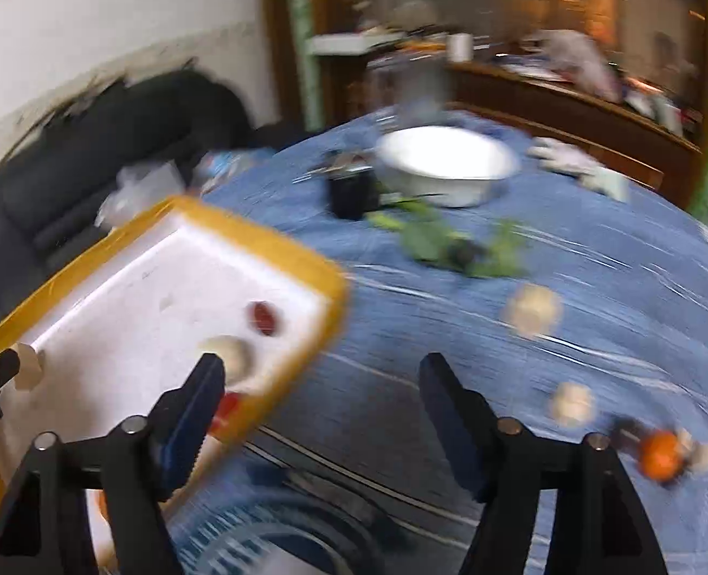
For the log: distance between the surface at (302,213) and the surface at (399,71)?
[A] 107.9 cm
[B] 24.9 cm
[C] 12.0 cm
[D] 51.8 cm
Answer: B
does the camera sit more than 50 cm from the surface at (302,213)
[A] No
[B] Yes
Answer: A
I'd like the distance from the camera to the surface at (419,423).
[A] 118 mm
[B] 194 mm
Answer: B
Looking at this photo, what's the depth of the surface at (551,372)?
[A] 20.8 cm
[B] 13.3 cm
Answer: A
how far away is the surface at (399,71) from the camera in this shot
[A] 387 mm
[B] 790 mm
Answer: A
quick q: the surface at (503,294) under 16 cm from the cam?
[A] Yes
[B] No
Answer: B
